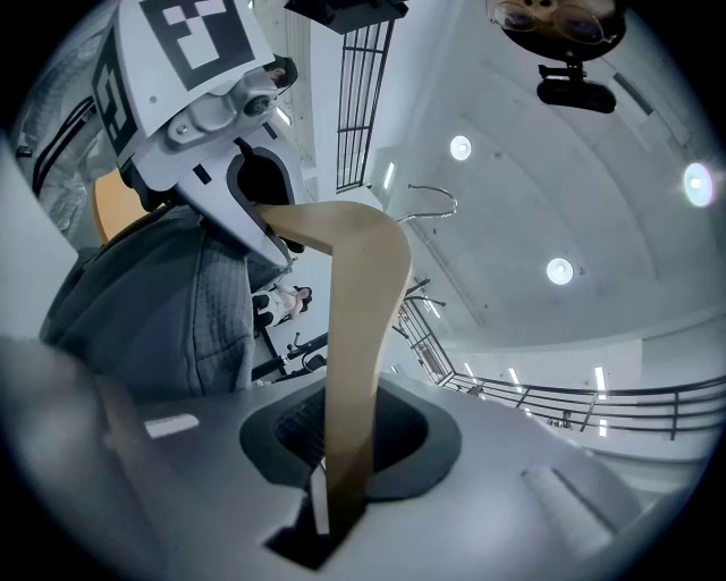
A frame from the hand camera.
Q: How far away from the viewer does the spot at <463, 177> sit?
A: It's about 360.7 cm away.
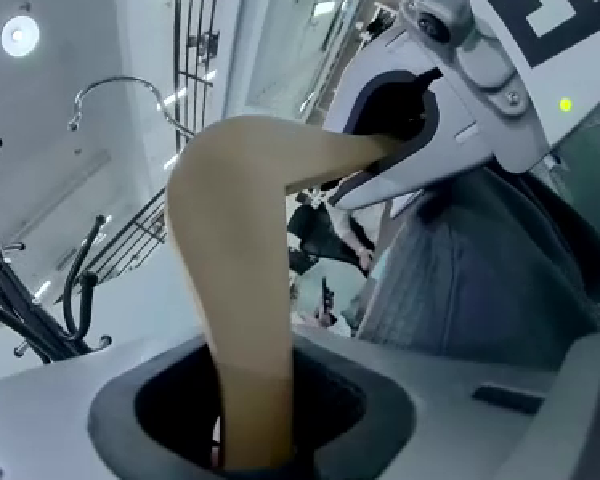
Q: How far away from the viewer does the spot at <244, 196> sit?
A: It's about 9.5 cm away.
